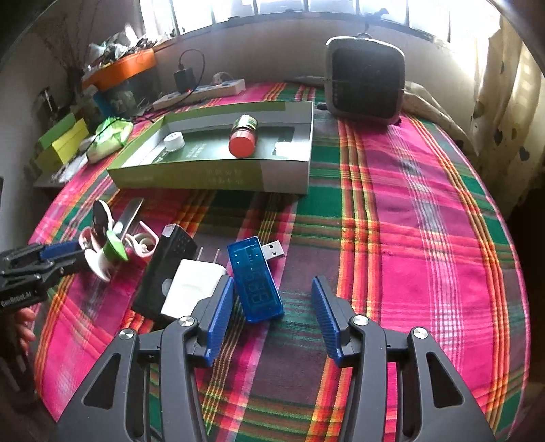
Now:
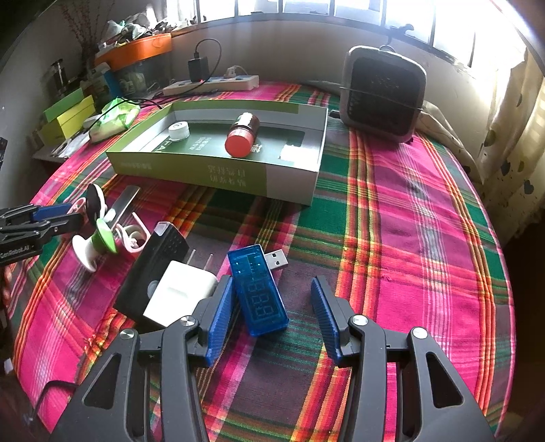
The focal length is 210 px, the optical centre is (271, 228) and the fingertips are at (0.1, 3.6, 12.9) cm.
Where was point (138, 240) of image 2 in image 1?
[148, 246]
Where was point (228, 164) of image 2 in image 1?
[225, 166]
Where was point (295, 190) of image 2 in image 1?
[290, 181]
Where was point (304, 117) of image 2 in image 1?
[292, 113]
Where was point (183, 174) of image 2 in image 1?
[183, 181]
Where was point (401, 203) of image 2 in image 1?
[394, 182]
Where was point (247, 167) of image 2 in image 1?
[243, 166]
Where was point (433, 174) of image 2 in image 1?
[424, 151]
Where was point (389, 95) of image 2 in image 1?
[371, 81]
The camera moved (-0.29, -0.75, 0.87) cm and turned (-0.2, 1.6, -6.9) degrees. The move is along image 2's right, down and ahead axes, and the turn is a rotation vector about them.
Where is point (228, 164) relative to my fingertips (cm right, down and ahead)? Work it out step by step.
Same point in image 1: (225, 166)
Lens distortion: small
With the camera's turn undone = (225, 166) rotated by (0.2, -1.6, 6.9) degrees = (227, 159)
Parallax in y = 159 - 164 = -5 px, too small to triangulate
Depth by eye: about 15.6 cm
Right of the camera: about -3.3 cm
Down from the camera: about -5.0 cm
Offset = (right, down, depth) - fingertips = (-3.3, -5.0, 15.6) - (0.1, 3.6, 12.9) = (-3.4, -8.6, 2.7) cm
Between the fingers? no
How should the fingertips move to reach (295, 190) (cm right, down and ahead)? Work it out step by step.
Same point in image 1: (290, 181)
Lens distortion: small
With the camera's turn undone = (290, 181) rotated by (0.2, -1.6, 6.9) degrees = (290, 183)
Parallax in y = 183 - 190 = -7 px, too small to triangulate
Depth by eye: about 15.9 cm
Right of the camera = (x - centre x) * depth / focal length = (295 - 271) * 15.9 / 210 = 1.8 cm
Down from the camera = (y - centre y) * depth / focal length = (190 - 228) * 15.9 / 210 = -2.9 cm
Offset = (right, down, depth) - fingertips = (1.8, -2.9, 15.9) - (0.1, 3.6, 12.9) = (1.7, -6.5, 3.0) cm
Between the fingers? no
